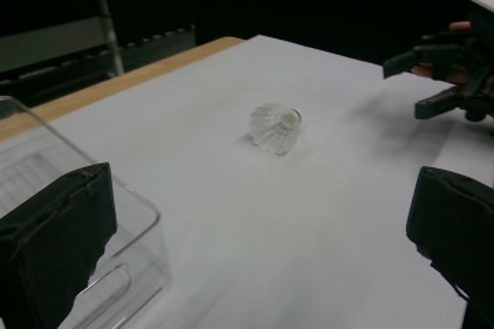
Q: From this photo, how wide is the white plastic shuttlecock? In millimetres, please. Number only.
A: 61
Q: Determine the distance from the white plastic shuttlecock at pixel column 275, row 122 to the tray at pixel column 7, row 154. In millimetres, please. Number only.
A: 328
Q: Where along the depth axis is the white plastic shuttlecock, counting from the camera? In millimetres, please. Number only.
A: 380
